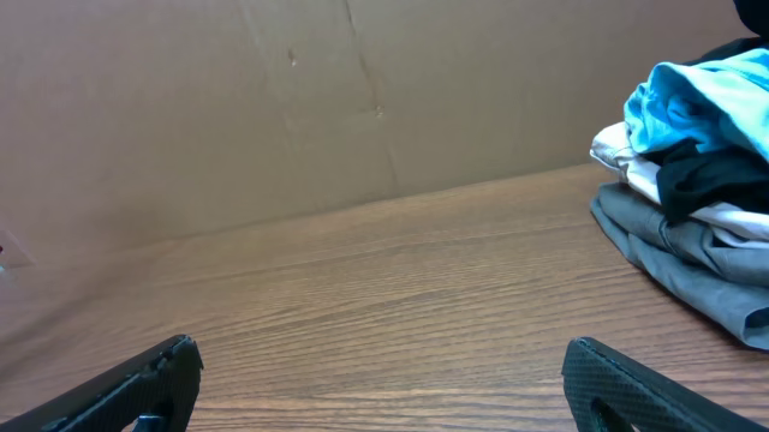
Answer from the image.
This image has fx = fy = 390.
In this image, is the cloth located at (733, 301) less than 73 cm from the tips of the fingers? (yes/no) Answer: yes
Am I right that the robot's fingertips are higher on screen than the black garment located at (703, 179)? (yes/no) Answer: no
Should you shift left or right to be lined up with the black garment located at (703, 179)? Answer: right
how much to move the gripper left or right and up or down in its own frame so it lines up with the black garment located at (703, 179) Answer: 23.8 cm to the right and 2.4 cm down
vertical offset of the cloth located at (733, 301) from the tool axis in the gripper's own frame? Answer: 9.2 cm down
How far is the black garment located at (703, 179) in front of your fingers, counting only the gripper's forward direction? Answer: approx. 20.1 cm
